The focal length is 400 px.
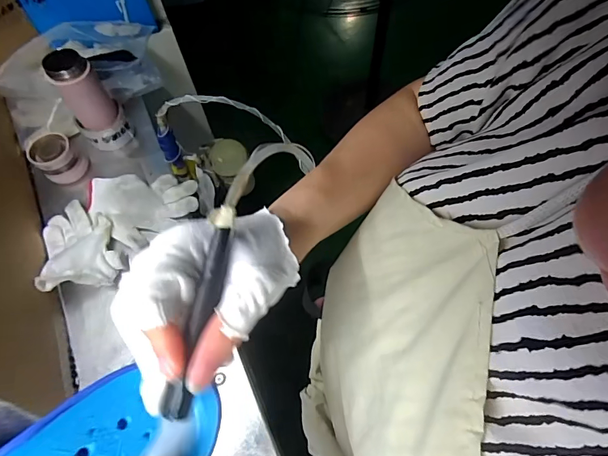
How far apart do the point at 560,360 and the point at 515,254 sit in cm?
5.1

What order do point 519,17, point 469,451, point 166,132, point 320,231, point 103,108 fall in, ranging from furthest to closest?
1. point 103,108
2. point 166,132
3. point 320,231
4. point 519,17
5. point 469,451

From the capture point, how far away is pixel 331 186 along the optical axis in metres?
0.291

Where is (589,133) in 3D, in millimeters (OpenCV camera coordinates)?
(128, -42, 164)

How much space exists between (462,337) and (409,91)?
23.8cm

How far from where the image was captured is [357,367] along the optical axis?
26.7 cm

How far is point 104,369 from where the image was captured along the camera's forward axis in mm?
615

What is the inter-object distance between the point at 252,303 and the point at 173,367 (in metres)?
0.048

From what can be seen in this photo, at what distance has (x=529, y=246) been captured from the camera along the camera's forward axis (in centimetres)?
17.6

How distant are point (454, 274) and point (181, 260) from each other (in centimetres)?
14.8

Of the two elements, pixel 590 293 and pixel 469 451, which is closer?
pixel 590 293

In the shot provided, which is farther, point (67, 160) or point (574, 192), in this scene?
point (67, 160)

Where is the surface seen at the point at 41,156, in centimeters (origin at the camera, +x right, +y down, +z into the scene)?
(-43.8, -12.5, 70.5)

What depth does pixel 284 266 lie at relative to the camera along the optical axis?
239mm

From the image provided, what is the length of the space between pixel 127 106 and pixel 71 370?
1.558 ft

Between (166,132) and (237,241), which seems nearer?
(237,241)

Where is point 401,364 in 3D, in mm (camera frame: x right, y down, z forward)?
(57, 77, 231)

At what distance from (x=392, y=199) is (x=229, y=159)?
1.768 feet

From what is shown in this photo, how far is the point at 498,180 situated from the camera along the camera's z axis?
194mm

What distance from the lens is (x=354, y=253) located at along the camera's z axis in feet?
0.982

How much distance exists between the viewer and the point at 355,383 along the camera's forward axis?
26.9cm

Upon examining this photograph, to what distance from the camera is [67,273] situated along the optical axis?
611 millimetres

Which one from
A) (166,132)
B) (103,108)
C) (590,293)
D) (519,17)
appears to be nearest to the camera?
(590,293)
